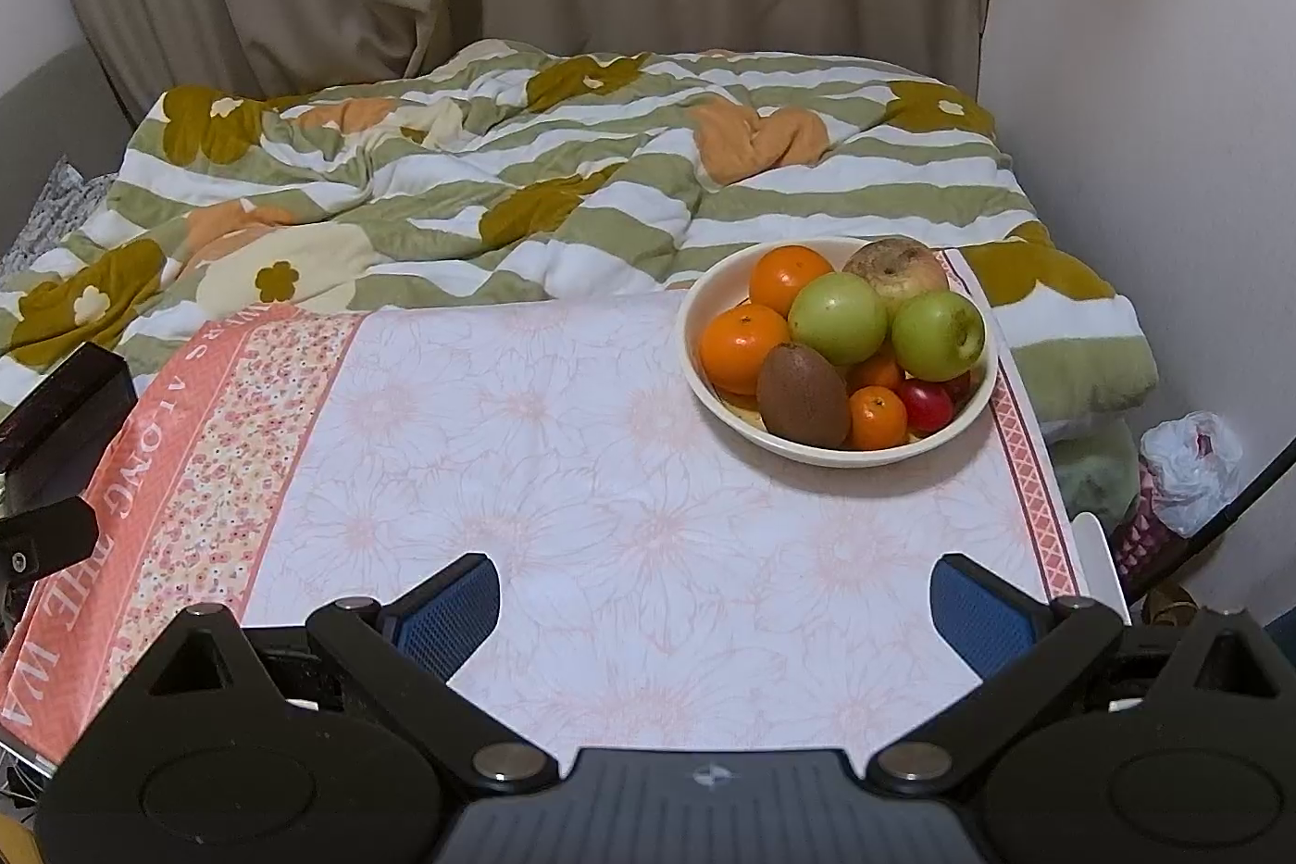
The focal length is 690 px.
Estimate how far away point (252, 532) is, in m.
0.358
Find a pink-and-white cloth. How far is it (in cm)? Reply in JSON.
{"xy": [697, 590], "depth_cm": 33.8}
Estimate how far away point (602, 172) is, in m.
0.955
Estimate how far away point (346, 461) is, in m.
0.395
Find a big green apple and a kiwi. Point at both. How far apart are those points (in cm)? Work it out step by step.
Big green apple: at (841, 319), depth ≈ 36.9 cm
Kiwi: at (800, 390), depth ≈ 35.3 cm
Difference across the image ≈ 4.6 cm
Depth difference = 36.9 − 35.3 = 1.6 cm
Total distance = √(difference across the image² + depth difference²) = √(4.6² + 1.6²) = 4.9 cm
